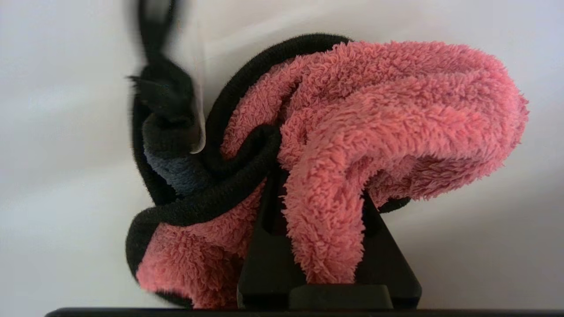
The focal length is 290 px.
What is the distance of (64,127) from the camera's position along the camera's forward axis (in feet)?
0.371

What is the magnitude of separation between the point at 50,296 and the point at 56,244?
2.4cm

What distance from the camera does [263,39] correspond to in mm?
112

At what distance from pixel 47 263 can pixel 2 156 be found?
0.160 ft

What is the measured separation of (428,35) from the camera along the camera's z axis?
11.0 centimetres

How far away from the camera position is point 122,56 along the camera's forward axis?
0.360 feet

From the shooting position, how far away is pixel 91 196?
0.117 metres

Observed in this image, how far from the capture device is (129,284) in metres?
0.125

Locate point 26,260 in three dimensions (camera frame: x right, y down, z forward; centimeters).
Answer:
(-11.1, 4.3, 12.2)

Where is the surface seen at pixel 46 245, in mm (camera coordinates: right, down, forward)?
(-101, 36, 121)

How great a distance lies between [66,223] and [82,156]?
3.1 cm

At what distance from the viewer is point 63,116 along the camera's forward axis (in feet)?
0.369

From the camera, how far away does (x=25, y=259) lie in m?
0.122

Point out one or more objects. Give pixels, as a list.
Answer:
- coral-red fuzzy towel (388, 101)
